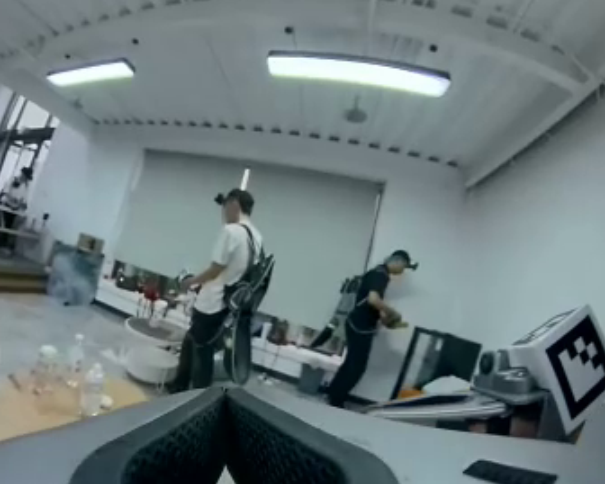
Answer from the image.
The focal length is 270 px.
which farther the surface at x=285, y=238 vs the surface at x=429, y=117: the surface at x=285, y=238
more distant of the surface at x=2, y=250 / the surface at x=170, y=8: the surface at x=2, y=250
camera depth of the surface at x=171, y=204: 356 centimeters
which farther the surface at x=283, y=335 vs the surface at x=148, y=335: the surface at x=283, y=335
